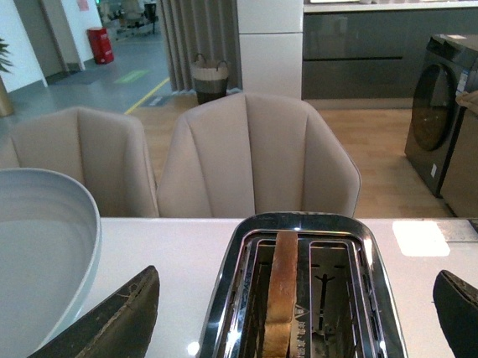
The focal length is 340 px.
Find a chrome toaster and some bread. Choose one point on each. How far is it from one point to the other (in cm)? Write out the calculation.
Chrome toaster: pixel (381, 352), depth ≈ 23.9 cm
Bread: pixel (279, 302), depth ≈ 23.9 cm
Difference in the image plane ≈ 8.2 cm
Depth difference = 23.9 - 23.9 = 0.0 cm
Distance = sqrt(difference in the image plane^2 + depth difference^2) = sqrt(8.2^2 + 0.0^2) = 8.2 cm
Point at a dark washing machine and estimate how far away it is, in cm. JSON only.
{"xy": [456, 91], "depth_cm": 183.4}
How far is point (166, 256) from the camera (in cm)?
61.7
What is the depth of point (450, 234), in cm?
64.8
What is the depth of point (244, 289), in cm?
29.5
